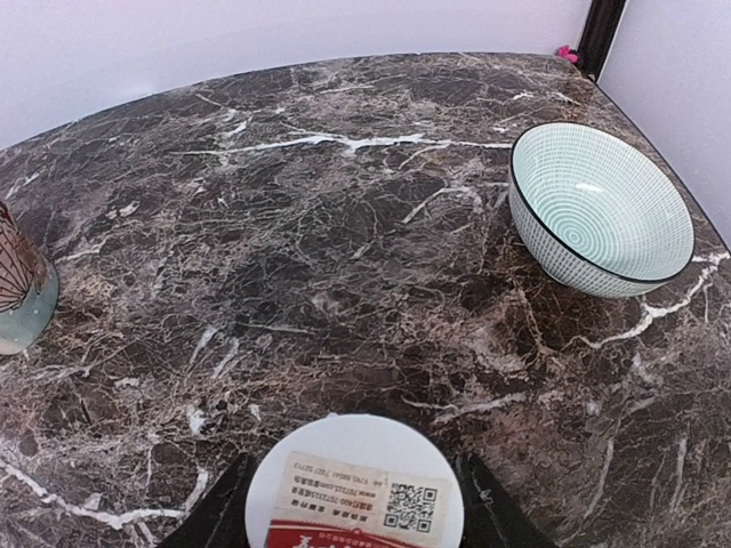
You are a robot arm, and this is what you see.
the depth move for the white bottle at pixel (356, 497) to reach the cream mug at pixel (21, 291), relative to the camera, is farther
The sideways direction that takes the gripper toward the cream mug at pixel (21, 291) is left.
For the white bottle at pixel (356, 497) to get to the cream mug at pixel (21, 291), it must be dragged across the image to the left.
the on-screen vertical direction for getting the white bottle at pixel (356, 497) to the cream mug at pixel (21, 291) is up
